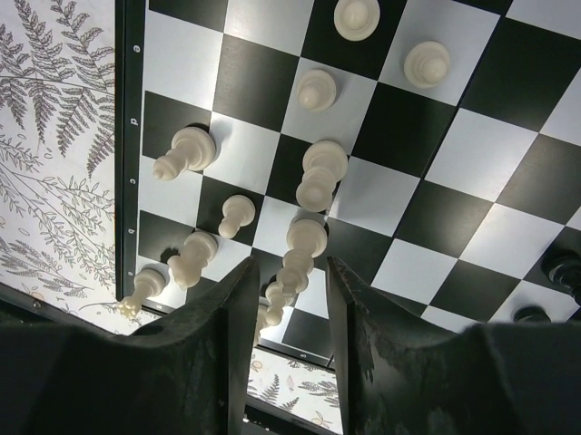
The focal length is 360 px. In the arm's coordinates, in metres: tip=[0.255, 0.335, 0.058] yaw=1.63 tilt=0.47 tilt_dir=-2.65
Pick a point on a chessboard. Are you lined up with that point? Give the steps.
Chessboard: at (455, 198)
Spot straight below the gripper: (289, 267)
Error right in the picture ~ 0.066 m
Error up in the picture ~ 0.023 m
Picture right, in the arm's axes = (cos(yaw), sin(yaw)) = (cos(1.63), sin(1.63)) = (-0.059, 0.998)
Picture up, in the arm's axes = (-sin(yaw), cos(yaw)) = (-0.998, -0.059)
Move = error right * picture right + error up * picture up = 0.066 * (-0.059, 0.998) + 0.023 * (-0.998, -0.059) = (-0.027, 0.065) m
New position = tip + move = (0.255, 0.335) + (-0.027, 0.065) = (0.228, 0.400) m
Length of the move = sqrt((-0.027)**2 + 0.065**2) = 0.070 m
Lined up (within 0.02 m)? 0.070 >= 0.02, so no
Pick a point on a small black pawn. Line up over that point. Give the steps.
Small black pawn: at (533, 313)
Spot straight below the gripper: (289, 267)
Error right in the picture ~ 0.113 m
Error up in the picture ~ -0.034 m
Picture right, in the arm's axes = (cos(yaw), sin(yaw)) = (cos(1.63), sin(1.63)) = (-0.059, 0.998)
Picture up, in the arm's axes = (-sin(yaw), cos(yaw)) = (-0.998, -0.059)
Move = error right * picture right + error up * picture up = 0.113 * (-0.059, 0.998) + (-0.034) * (-0.998, -0.059) = (0.027, 0.115) m
New position = tip + move = (0.255, 0.335) + (0.027, 0.115) = (0.282, 0.450) m
Length of the move = sqrt(0.027**2 + 0.115**2) = 0.118 m
Lined up before the move (within 0.02 m)? 0.118 >= 0.02, so no
